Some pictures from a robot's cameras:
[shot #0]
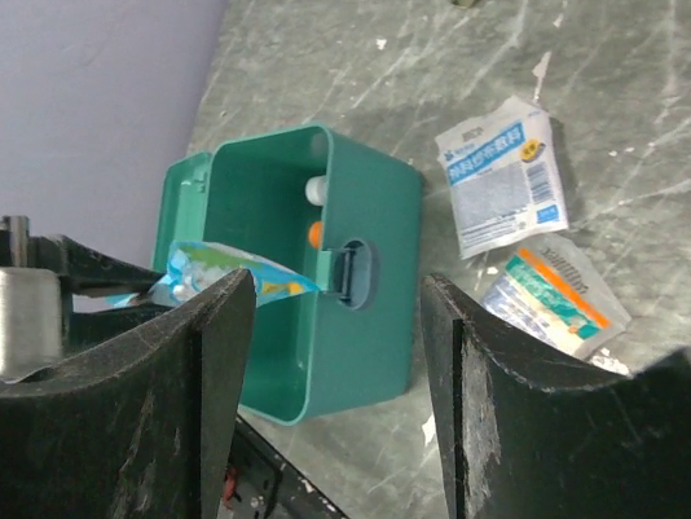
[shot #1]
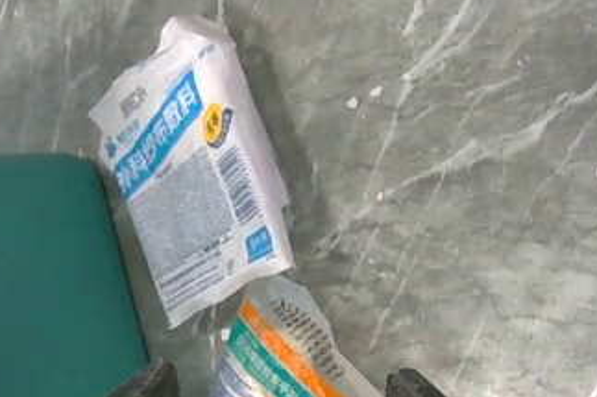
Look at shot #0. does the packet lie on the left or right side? right
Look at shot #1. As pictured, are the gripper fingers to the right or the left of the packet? right
